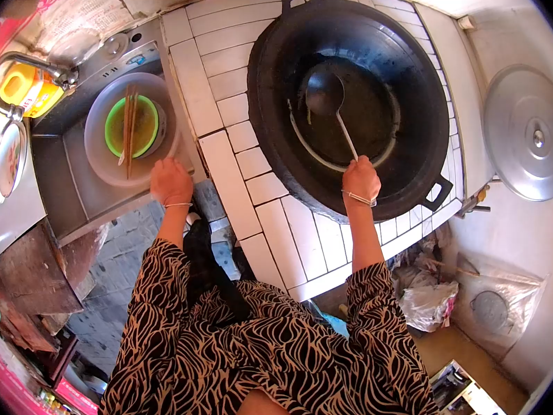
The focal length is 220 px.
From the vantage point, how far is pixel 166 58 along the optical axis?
342 millimetres

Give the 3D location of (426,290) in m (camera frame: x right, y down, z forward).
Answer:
(1.009, 0.558, 1.111)

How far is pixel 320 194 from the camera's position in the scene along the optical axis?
452 millimetres

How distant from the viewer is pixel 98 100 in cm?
38.3

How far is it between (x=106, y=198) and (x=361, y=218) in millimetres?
775

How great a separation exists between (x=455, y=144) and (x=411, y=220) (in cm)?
36.6

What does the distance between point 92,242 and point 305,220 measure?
0.852m

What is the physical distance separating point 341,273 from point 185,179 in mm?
455

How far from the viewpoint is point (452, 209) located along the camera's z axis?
24.59 inches

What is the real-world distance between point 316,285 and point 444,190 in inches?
18.45

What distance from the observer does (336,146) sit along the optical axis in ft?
2.077

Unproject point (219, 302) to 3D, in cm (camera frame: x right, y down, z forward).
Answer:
(-11.5, 19.3, 39.9)

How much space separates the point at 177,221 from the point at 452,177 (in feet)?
2.878

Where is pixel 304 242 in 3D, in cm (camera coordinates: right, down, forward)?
(6.6, 8.3, 51.1)

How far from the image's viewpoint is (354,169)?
40.5cm

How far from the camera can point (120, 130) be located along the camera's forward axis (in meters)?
0.451

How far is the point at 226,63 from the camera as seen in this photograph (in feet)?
1.228

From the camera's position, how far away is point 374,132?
2.112ft
